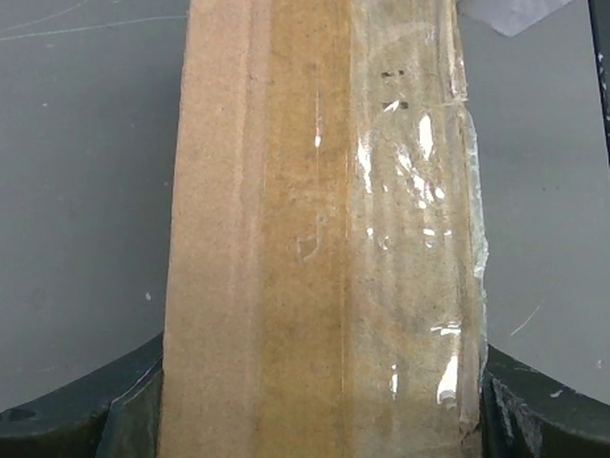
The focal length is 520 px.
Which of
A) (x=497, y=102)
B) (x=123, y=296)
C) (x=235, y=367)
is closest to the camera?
(x=235, y=367)

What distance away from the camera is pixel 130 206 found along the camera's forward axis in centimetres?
28.5

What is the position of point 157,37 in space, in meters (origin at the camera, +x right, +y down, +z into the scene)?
(-0.088, -0.115, 0.316)

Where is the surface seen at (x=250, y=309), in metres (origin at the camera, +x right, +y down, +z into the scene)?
(-0.010, 0.015, 0.097)

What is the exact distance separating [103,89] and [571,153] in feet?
0.96

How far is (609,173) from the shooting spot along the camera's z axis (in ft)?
1.10

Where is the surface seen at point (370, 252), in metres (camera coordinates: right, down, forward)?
(0.012, 0.005, 0.098)

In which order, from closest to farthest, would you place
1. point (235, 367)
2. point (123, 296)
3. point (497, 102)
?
point (235, 367), point (123, 296), point (497, 102)

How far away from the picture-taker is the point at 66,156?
0.29 metres

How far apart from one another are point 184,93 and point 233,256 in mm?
38

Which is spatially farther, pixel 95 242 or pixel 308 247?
pixel 95 242

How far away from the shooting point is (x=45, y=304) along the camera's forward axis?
265mm

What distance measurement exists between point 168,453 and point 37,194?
23.2 centimetres

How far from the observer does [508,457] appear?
8.1cm

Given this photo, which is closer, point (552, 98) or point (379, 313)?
point (379, 313)

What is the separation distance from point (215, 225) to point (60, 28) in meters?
0.27

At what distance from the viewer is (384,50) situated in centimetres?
11.1

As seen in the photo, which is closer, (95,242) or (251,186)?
(251,186)

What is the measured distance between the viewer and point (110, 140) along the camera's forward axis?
0.29 meters

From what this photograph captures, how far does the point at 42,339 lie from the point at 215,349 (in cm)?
20.5

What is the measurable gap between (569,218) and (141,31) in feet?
0.94

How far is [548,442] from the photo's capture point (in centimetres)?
6.5

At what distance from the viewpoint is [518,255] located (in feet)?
1.01
